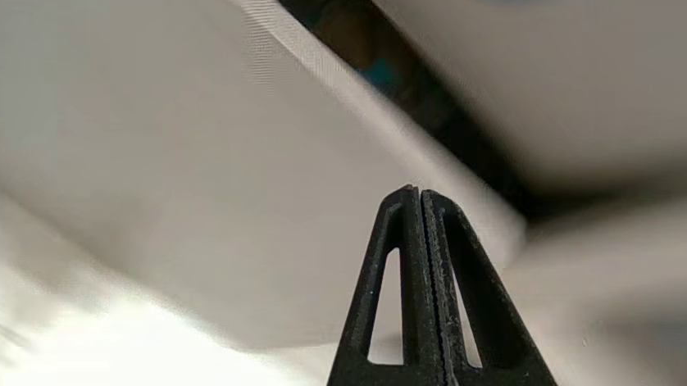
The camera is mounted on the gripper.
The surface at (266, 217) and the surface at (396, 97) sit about 16 centimetres from each other.
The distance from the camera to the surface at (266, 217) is 37 centimetres.
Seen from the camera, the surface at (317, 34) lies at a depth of 23 centimetres.
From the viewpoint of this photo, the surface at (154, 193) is 41 centimetres away.
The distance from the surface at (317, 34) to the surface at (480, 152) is 9 centimetres.
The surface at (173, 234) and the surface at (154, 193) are 6 centimetres apart.
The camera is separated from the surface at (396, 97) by 25 centimetres.
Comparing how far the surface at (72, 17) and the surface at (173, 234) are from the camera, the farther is the surface at (173, 234).
